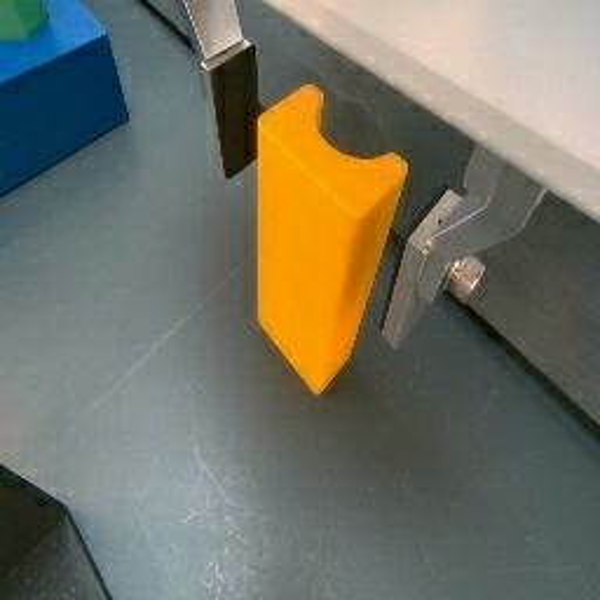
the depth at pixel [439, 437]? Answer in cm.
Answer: about 18.7 cm
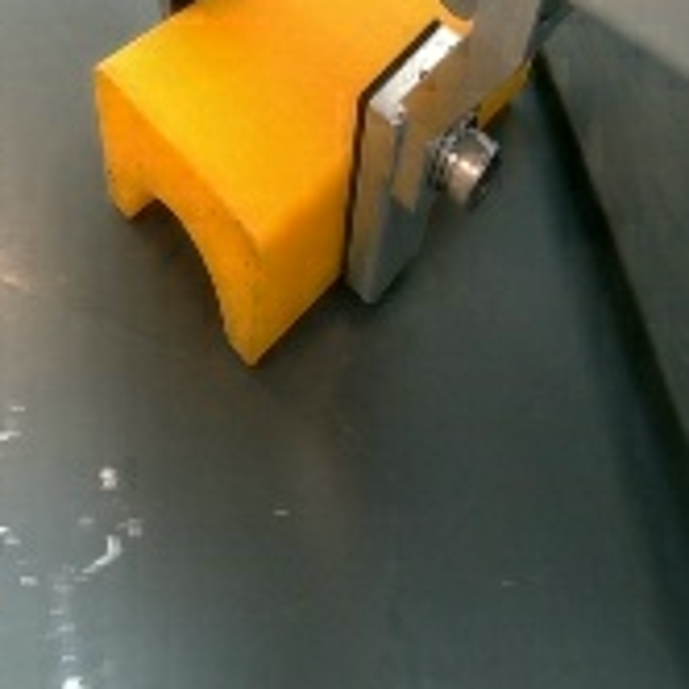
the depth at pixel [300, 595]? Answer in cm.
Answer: about 11.2 cm
